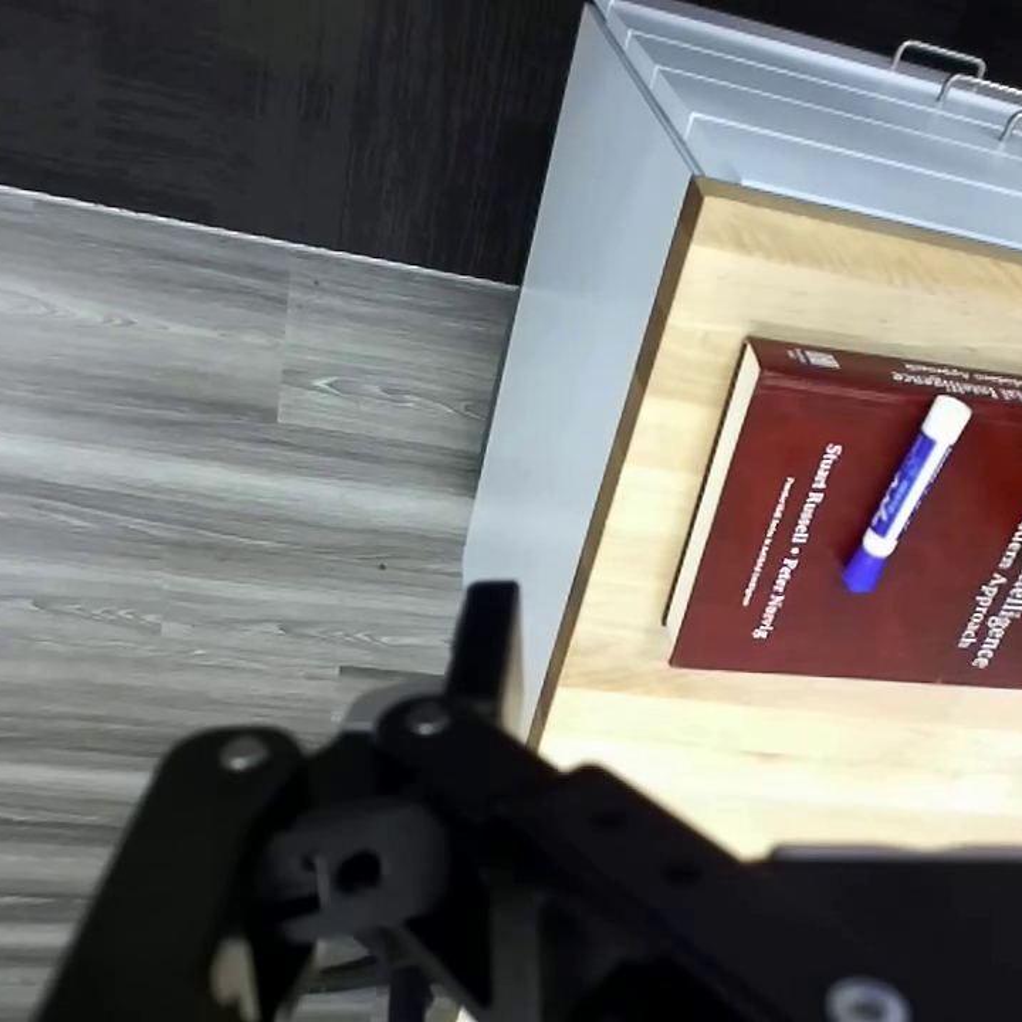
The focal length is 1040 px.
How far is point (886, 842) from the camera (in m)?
0.795
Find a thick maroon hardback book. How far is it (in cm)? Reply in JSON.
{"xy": [947, 626], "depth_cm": 62.1}
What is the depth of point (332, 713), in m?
1.840
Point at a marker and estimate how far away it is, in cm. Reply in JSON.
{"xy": [947, 416], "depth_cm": 51.7}
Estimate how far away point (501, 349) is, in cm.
146.6
